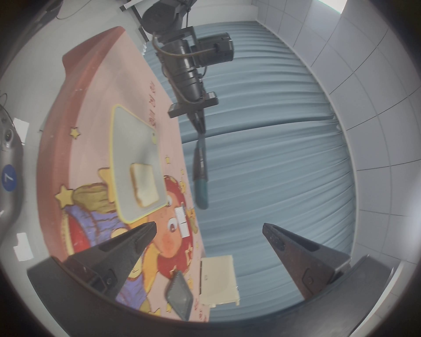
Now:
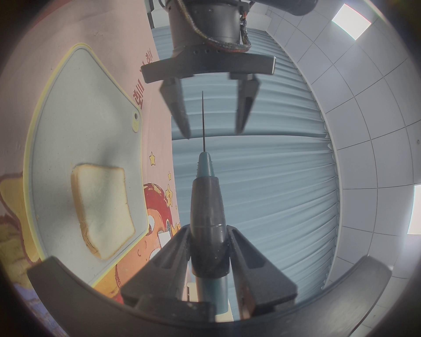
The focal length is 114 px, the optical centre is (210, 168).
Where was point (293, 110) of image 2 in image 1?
[294, 97]
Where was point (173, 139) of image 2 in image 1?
[184, 142]
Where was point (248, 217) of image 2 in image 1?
[260, 205]
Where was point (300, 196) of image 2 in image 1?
[311, 181]
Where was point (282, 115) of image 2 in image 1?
[284, 104]
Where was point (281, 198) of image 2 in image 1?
[291, 184]
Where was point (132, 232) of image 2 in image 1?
[158, 199]
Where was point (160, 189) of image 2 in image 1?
[175, 180]
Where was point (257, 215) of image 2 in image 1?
[268, 202]
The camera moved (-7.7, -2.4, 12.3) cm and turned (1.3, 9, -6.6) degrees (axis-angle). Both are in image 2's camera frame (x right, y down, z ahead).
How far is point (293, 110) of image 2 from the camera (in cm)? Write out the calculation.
In image 1: (294, 97)
Lens distortion: too large to triangulate
Depth by eye ~ 119.5 cm
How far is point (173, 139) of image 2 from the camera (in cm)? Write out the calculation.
In image 1: (184, 142)
Lens distortion: small
Without the rotation = (184, 142) rotated by (-1.3, -9, 6.6) degrees = (168, 140)
Shift in x = 168 - 173 = -5 px, too small to triangulate
Depth by eye ~ 98.1 cm
